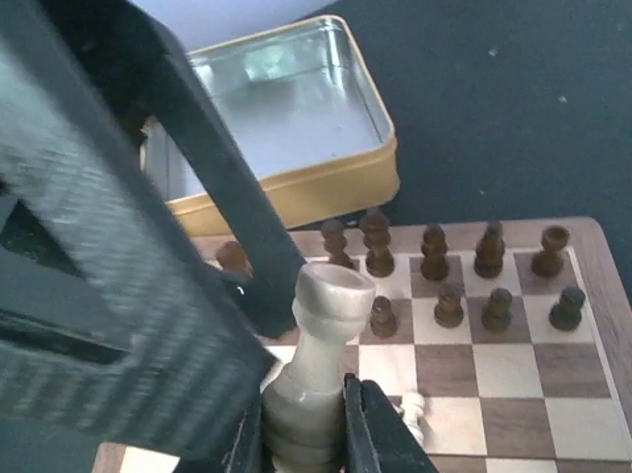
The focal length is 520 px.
How far is point (120, 362) from where the picture was taken? 6.1 centimetres.
Tell me if point (301, 225) is nearer to the camera than 16 centimetres. Reply YES or NO. NO.
How far back from the lens is point (404, 21)? 53.5 centimetres.
At what distance from the camera does point (581, 152) appear? 38.7 centimetres.
Of point (410, 472) and point (342, 82), is the latter farther from the camera? Reply YES or NO. YES.
How far into the scene is point (598, 318), counting from the camera? 28.3 centimetres.
How far from point (410, 472) is point (301, 225)? 32.8 centimetres.
